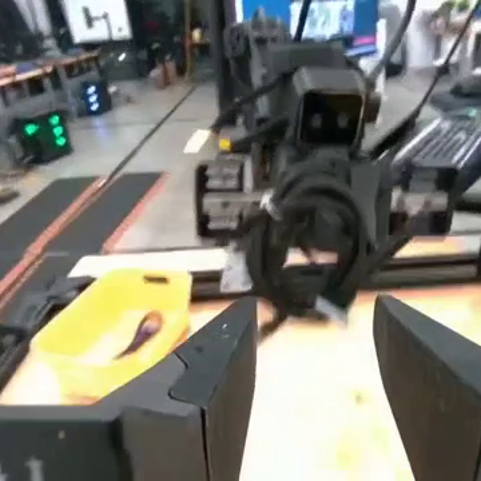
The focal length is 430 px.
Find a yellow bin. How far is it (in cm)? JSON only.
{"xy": [122, 326], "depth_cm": 65.9}
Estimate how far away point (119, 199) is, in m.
3.256
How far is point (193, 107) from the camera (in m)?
5.657
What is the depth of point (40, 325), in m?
0.658
